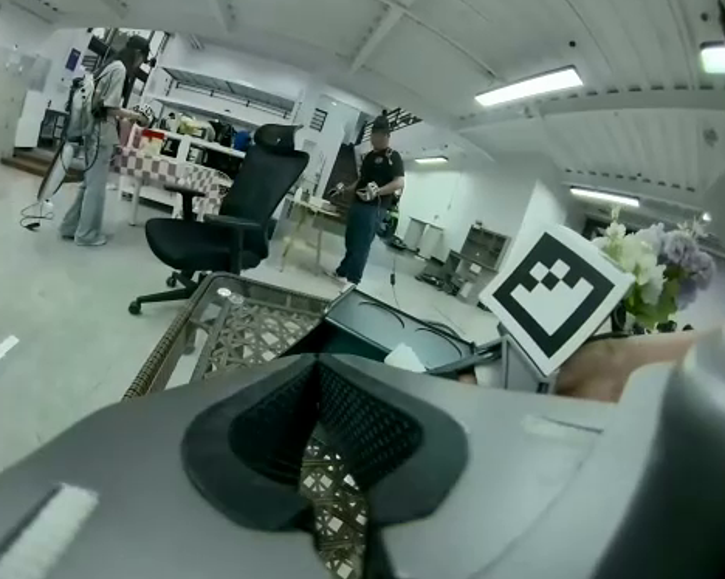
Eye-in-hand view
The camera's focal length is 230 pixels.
From where this photo was taken, how far away is the box near x=372, y=324 in cm? Reply in plain English. Answer: Seen from the camera, the box near x=372, y=324 lies at a depth of 35.9 centimetres.
What's nearer the camera in this picture, pixel x=426, y=293 or pixel x=535, y=274? Reply in plain English. Answer: Checking pixel x=426, y=293 against pixel x=535, y=274, the one with less depth is pixel x=535, y=274.
How far are the box near x=372, y=324 and pixel x=426, y=293 from each other in cm? Reply in plain English. Answer: Taking depth into account, the box near x=372, y=324 and pixel x=426, y=293 are 352.3 centimetres apart.
farther from camera: pixel x=120, y=263 or pixel x=104, y=291? Reply in plain English. Answer: Between pixel x=120, y=263 and pixel x=104, y=291, the more distant from the lens is pixel x=120, y=263.
Can you measure pixel x=467, y=223 to pixel x=104, y=291 in cm? Reply in plain English. Answer: The real-world distance between pixel x=467, y=223 and pixel x=104, y=291 is approximately 527.6 centimetres.
